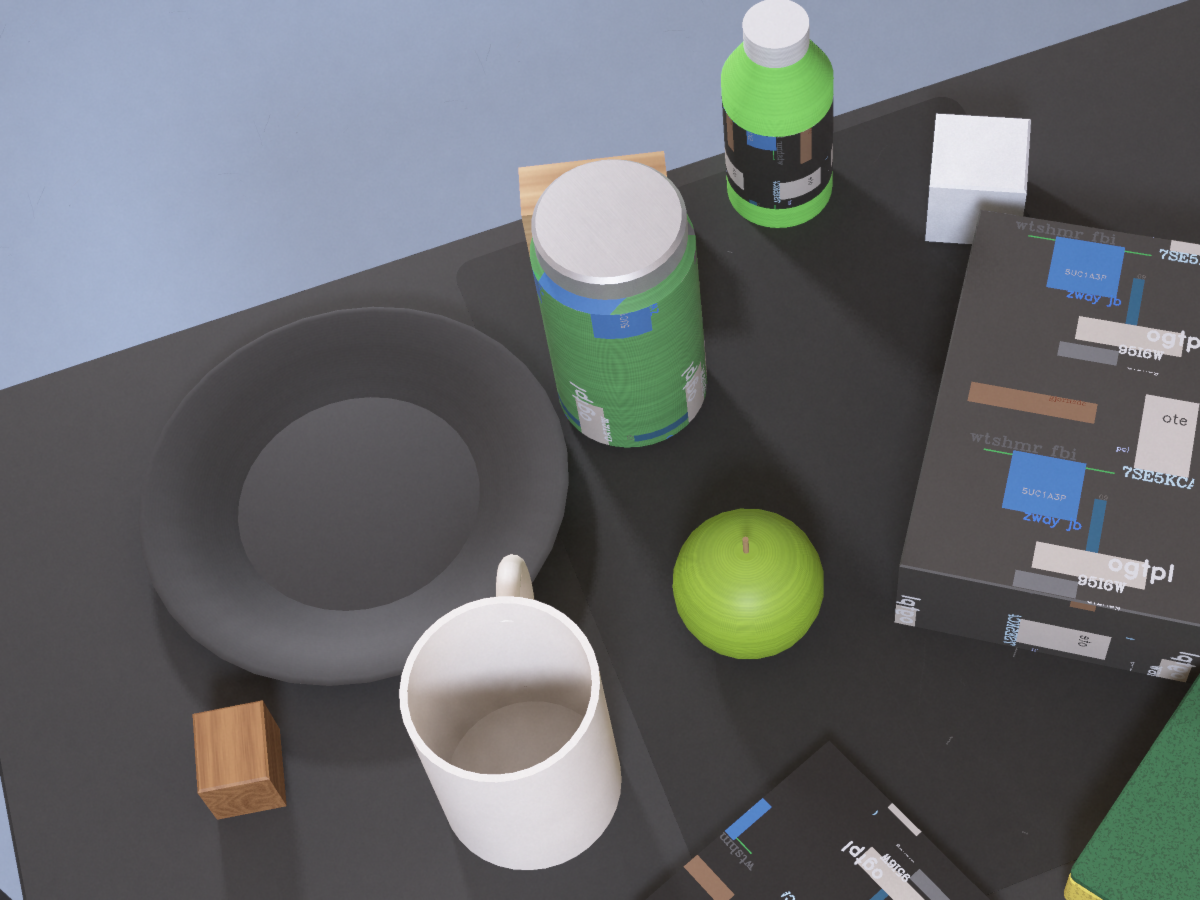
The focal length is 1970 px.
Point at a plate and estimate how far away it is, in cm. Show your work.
Location: (349, 491)
Edge pixels: (172, 616), (525, 366)
Size in pixels = √((525 − 172)² + (616 − 366)²) = 433 px
Actual size ≈ 19.8 cm
Depth = focal length × actual size ÷ size in pixels = 1970 × 19.8 ÷ 433 = 90.1 cm
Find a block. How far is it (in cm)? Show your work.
Location: (975, 173)
Edge pixels: (931, 176), (1026, 183)
Size in pixels = √((1026 − 931)² + (183 − 176)²) = 95 px
Actual size ≈ 4.4 cm
Depth = focal length × actual size ÷ size in pixels = 1970 × 4.4 ÷ 95 = 91.2 cm
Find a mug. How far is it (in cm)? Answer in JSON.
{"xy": [512, 718], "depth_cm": 84.8}
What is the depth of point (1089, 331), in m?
0.86
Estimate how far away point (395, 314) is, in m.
0.95
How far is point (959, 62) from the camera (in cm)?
212.7
